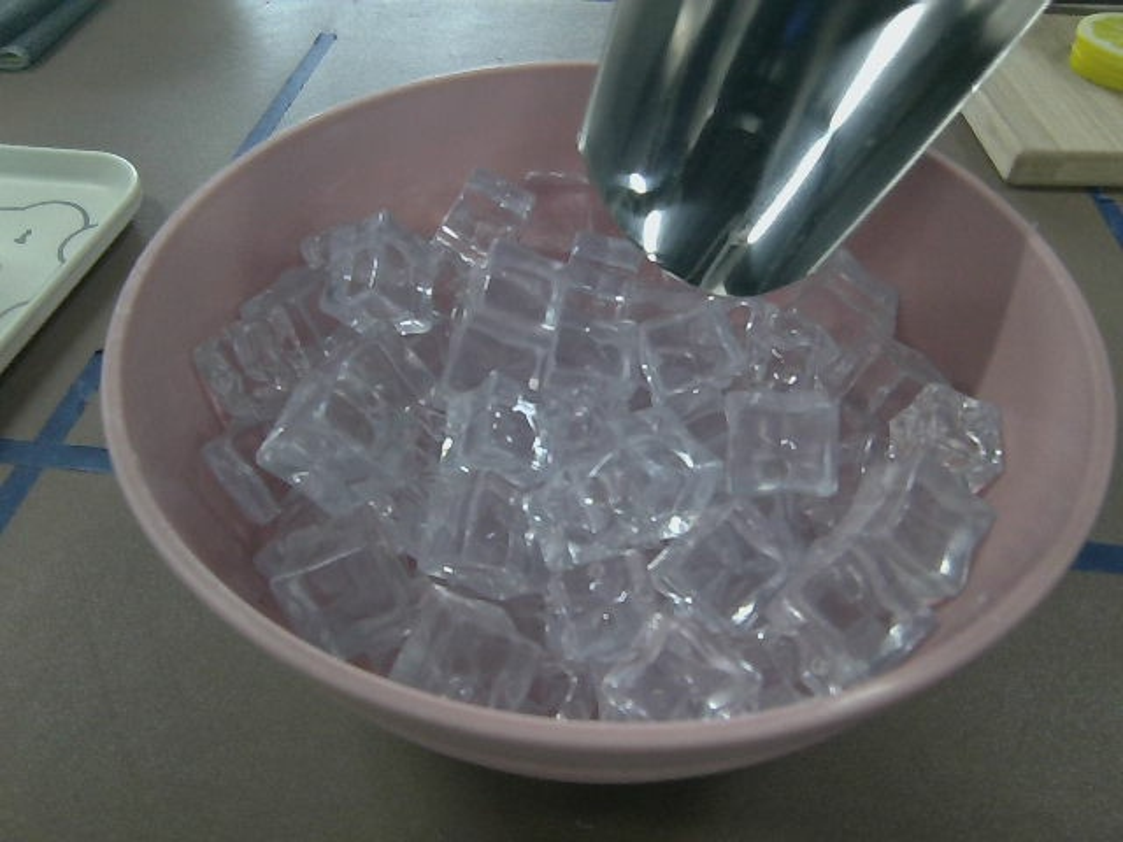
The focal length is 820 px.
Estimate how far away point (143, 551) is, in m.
0.239
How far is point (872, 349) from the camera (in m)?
0.211
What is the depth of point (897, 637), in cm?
15.4
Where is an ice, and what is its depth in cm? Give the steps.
Position in the image: (465, 653)
Edges: (412, 631), (535, 672)
Apparent size = sqrt((535 - 412)**2 + (672 - 631)**2) = 130 px
Actual size ~ 2.5 cm
Depth = focal length * actual size / apparent size = 820 * 2.5 / 130 = 15.8 cm
